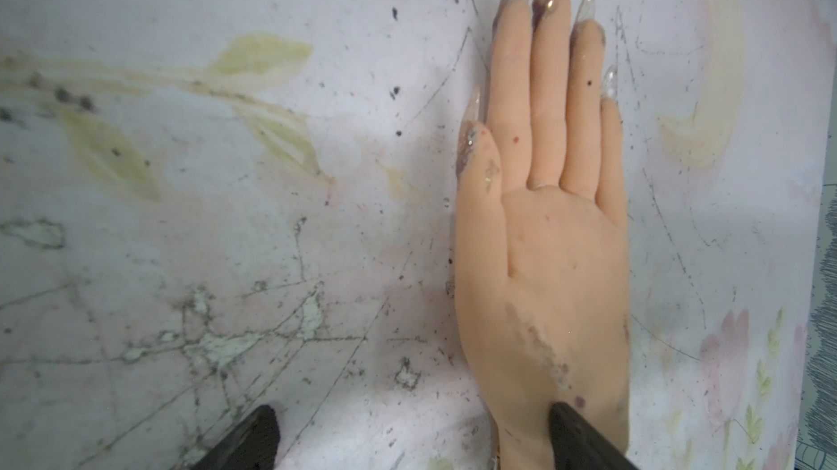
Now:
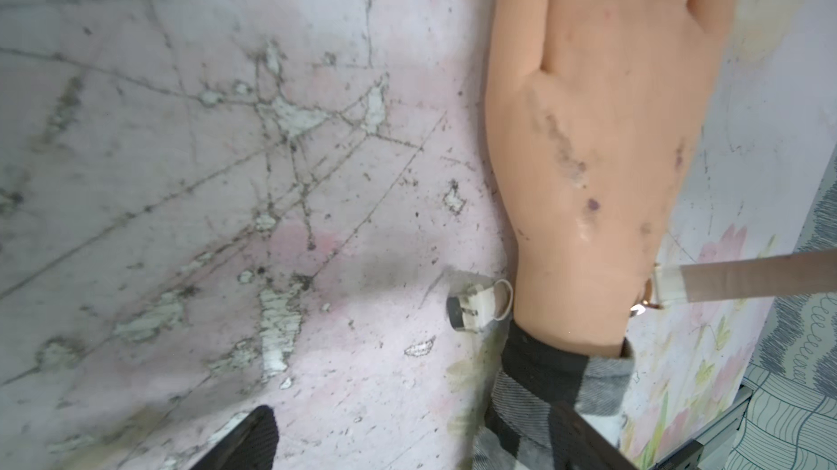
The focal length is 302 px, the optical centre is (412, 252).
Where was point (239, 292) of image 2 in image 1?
out of view
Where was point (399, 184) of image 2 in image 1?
[344, 378]
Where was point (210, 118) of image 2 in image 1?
[133, 373]
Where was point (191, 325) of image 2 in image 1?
out of view
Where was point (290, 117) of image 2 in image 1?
[220, 348]
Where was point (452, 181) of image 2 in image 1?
[402, 359]
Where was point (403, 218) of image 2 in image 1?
[351, 409]
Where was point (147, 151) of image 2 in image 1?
[63, 422]
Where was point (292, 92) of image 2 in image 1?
[221, 325]
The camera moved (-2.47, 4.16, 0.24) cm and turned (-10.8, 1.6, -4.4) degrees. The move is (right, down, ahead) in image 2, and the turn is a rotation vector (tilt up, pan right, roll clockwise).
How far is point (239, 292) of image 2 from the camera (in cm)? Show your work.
Match in image 1: out of view, so can't triangulate
Estimated depth ≈ 9.2 cm
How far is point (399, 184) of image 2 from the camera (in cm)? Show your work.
Match in image 1: (344, 378)
Lens distortion: small
Corrected for the turn = (344, 378) rotated by (10.8, -1.6, 4.4) degrees = (332, 311)
Shift in y = 311 - 184 = 127 px
Pixels from centre = 311 - 252 = 59 px
Depth = (focal length * move down - pixels from centre * move ahead) / shift = (302 * 4.16 - 59 * 0.24) / 127 = (1256.32 - 14.16) / 127 = 1242.16 / 127 = 9.8 cm
